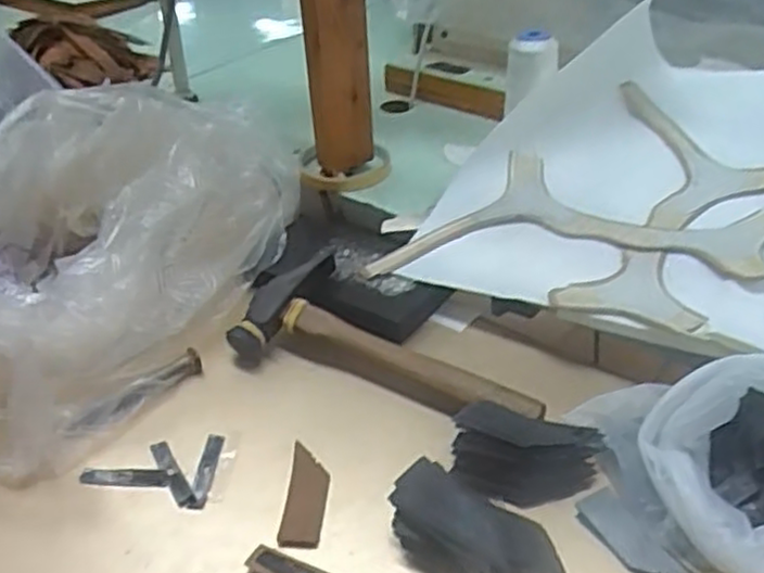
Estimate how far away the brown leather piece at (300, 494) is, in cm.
44.2
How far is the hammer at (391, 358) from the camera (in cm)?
51.4
